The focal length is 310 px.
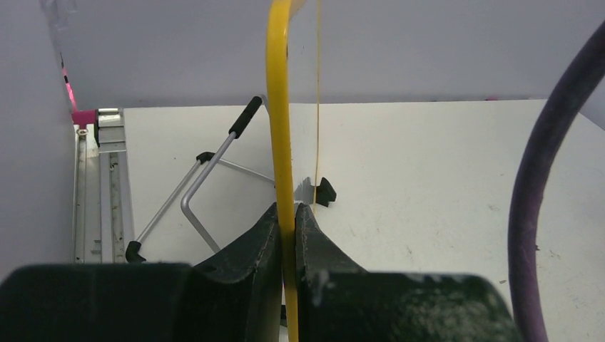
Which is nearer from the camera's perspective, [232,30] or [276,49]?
[276,49]

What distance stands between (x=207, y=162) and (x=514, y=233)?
1.135ft

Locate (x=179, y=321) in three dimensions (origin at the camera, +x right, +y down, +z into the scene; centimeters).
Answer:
(-1.4, 1.7, 3.4)

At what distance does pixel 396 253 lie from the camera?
1.193 ft

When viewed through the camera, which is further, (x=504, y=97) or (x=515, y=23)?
(x=504, y=97)

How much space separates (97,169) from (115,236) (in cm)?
9.3

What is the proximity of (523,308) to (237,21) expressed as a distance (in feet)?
1.323

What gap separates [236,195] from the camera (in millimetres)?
358

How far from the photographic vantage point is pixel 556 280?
0.402m

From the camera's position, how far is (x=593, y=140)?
746 millimetres

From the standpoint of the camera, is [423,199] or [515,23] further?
[515,23]

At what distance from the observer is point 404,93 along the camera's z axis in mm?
614

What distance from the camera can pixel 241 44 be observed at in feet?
1.341

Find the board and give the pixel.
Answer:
[280, 107]

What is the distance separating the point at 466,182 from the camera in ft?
1.611

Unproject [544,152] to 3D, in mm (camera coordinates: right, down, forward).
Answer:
(60, -5, 75)

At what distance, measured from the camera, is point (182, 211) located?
12.83 inches

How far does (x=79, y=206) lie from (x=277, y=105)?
0.333 m
